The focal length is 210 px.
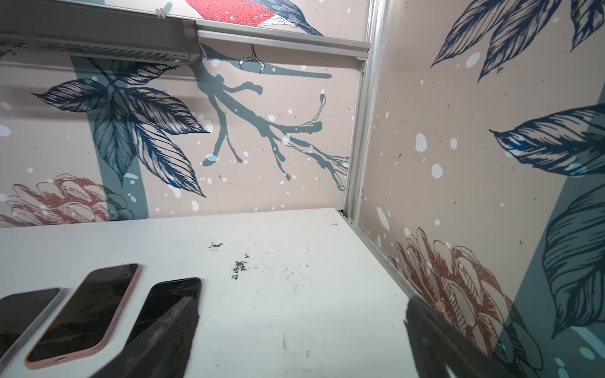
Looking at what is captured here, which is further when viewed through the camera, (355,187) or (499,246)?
(355,187)

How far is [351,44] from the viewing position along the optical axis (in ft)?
1.647

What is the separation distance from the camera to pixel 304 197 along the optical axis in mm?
644

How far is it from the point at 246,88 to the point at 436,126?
419 millimetres

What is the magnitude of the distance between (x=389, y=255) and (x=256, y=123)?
455mm

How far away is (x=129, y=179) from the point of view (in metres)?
0.524

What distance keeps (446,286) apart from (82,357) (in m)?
0.515

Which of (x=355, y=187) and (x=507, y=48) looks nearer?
(x=507, y=48)

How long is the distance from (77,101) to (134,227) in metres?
0.281

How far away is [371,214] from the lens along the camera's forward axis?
58.5 cm

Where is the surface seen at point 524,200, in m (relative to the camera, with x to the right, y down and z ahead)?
(0.258, 0.016, 0.246)

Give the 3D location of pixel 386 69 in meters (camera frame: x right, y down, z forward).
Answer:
(0.195, -0.250, 0.486)

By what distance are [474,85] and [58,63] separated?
2.472ft

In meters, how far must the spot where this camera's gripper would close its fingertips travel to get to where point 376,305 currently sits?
0.305

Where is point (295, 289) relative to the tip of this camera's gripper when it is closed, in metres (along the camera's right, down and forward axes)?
(-0.010, 0.116, 0.268)

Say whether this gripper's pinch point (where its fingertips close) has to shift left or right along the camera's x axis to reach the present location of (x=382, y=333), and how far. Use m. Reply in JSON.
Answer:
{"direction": "right", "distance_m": 0.116}

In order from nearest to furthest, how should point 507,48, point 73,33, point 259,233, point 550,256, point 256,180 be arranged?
point 550,256 < point 507,48 < point 73,33 < point 259,233 < point 256,180

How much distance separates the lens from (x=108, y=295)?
1.044ft

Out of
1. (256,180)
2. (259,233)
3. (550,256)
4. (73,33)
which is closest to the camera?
(550,256)

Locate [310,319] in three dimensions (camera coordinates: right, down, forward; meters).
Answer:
(0.014, 0.184, 0.313)

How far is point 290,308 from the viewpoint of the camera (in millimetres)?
329

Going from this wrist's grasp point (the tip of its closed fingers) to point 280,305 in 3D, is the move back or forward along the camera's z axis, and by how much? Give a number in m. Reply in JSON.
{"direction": "forward", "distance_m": 0.239}

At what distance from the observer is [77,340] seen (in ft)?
0.850

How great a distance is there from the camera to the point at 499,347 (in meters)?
0.285

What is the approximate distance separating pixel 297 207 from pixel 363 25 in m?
0.482

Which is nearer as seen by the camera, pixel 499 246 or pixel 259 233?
pixel 499 246

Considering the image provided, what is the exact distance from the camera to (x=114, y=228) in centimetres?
49.4
